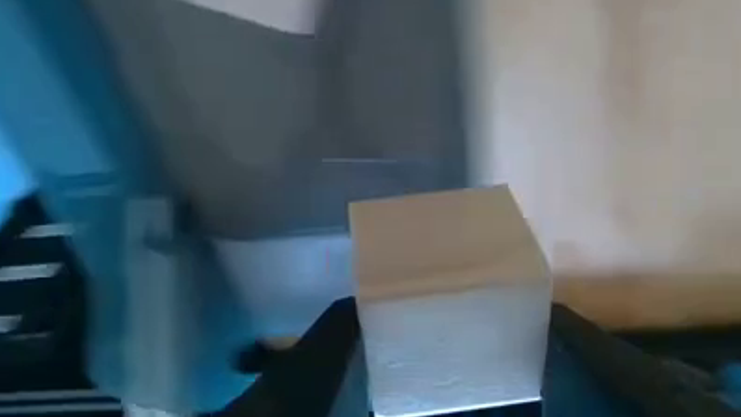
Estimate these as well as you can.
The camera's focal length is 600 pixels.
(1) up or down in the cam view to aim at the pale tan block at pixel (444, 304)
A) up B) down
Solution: A)
